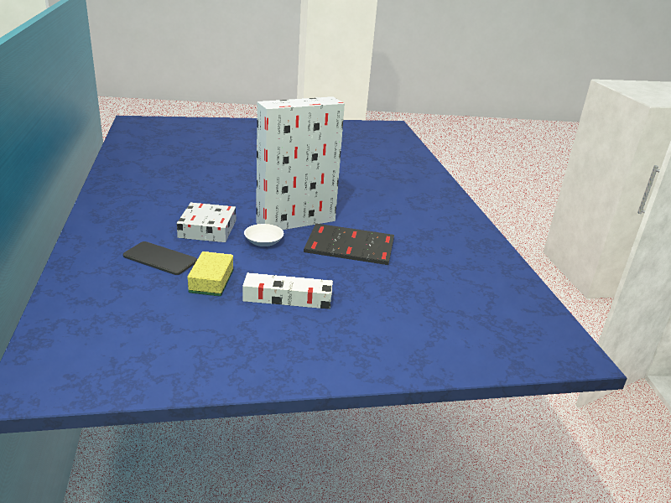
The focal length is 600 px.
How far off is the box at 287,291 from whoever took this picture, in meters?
1.16
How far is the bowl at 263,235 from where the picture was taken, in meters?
1.42
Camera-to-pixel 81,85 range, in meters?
1.86
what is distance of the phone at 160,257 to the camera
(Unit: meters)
1.29
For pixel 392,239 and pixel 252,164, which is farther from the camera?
pixel 252,164
